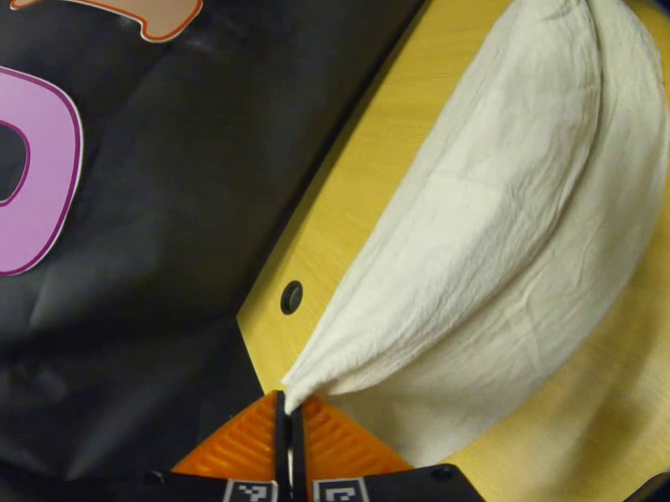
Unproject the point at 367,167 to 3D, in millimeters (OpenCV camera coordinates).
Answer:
(50, -138, 450)

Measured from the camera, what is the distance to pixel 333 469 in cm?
7.6

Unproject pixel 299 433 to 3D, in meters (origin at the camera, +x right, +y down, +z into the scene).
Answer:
(-0.011, 0.074, 0.096)

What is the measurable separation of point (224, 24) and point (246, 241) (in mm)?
390

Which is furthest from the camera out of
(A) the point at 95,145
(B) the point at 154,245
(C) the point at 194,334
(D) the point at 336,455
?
(C) the point at 194,334

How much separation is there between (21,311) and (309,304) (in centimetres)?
42.6

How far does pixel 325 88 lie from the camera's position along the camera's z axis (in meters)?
0.47

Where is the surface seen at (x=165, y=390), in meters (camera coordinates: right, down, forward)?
(-0.309, 0.300, 0.483)

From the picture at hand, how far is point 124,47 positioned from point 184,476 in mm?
429

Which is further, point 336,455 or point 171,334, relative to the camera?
point 171,334

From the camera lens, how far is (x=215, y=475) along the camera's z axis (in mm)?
67

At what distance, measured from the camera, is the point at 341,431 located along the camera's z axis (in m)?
0.10

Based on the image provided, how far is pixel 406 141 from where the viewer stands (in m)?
0.41

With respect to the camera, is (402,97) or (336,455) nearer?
(336,455)

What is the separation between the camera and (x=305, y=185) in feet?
1.82

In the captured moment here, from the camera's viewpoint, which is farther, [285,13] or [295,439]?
[285,13]

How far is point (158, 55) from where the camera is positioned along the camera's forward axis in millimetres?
267

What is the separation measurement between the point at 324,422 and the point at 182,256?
411 mm

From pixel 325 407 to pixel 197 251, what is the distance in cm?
40.7

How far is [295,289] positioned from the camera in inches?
18.81

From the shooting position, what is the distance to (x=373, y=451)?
3.38 inches

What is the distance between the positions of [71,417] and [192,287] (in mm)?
375

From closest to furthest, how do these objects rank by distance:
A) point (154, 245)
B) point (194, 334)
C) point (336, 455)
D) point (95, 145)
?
point (336, 455) < point (95, 145) < point (154, 245) < point (194, 334)
